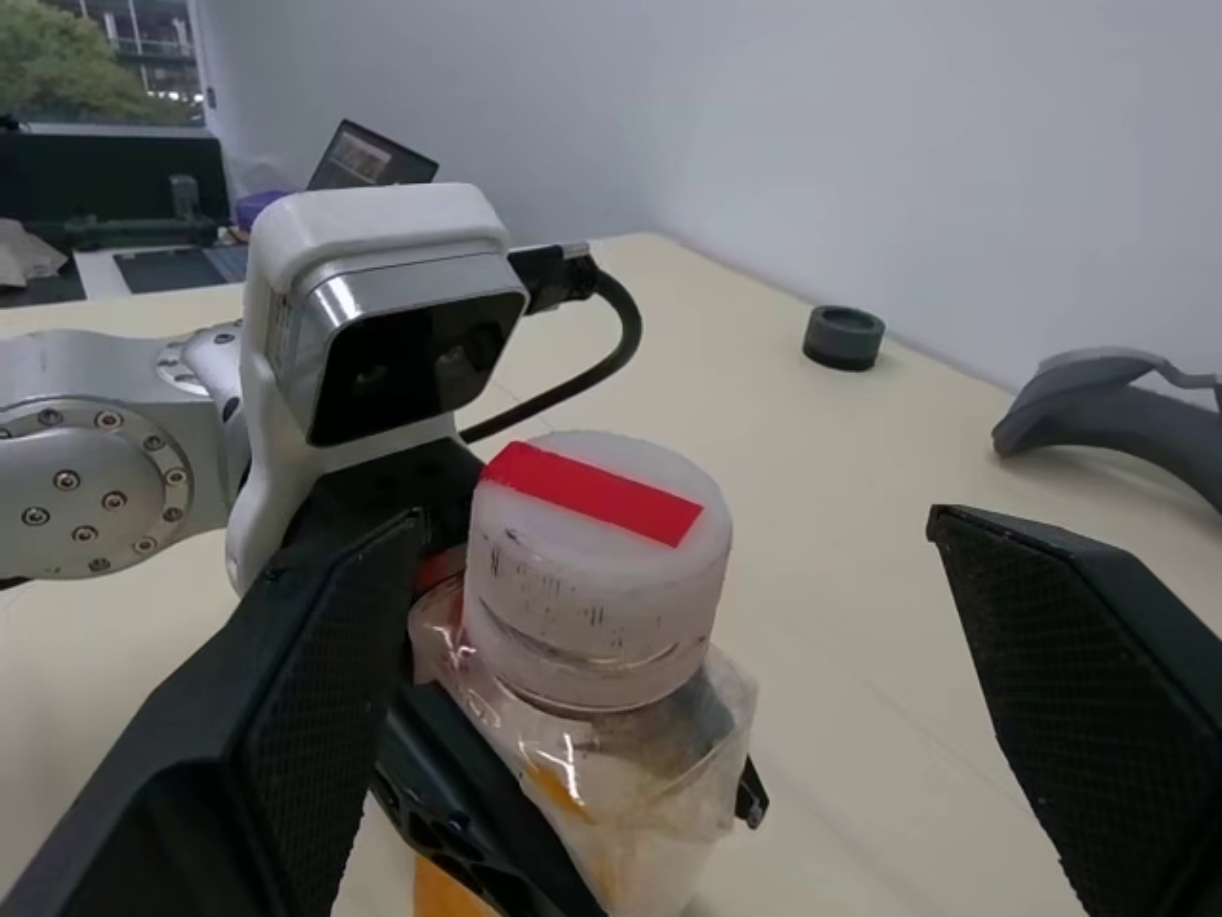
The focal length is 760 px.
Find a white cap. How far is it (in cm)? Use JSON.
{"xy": [587, 612], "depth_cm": 10.8}
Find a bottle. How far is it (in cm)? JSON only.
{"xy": [569, 648], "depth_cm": 11.1}
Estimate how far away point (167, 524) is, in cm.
20.6
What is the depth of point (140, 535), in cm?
20.3
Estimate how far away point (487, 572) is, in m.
0.116
